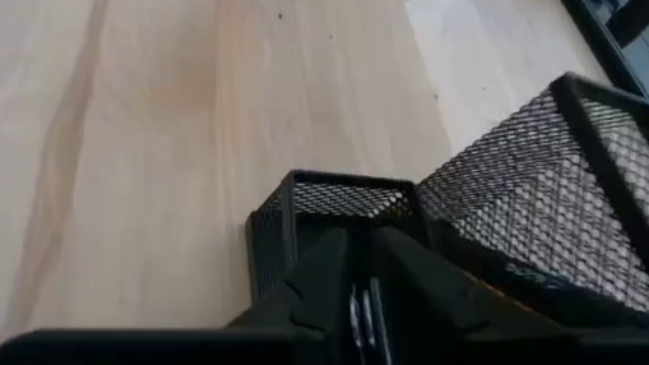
Checking: how far is the surface at column 14, row 95 from my camera right now? Roughly is fine.
Answer: 14 centimetres
Which one is closer up, the surface at column 390, row 238 or the surface at column 425, row 135?
Answer: the surface at column 390, row 238
Report the point-to-point distance between the surface at column 14, row 95 and the surface at column 422, row 82. Roughly is fine.
Answer: 21 centimetres
Give me the depth of the surface at column 422, row 82. Roughly is fine.
Answer: 27 centimetres
Checking: how far is the surface at column 286, row 318 from my camera right now? Roughly is fine.
Answer: 6 centimetres
Who is nearer to the camera, the surface at column 77, row 135 or the surface at column 453, row 55?
Answer: the surface at column 77, row 135
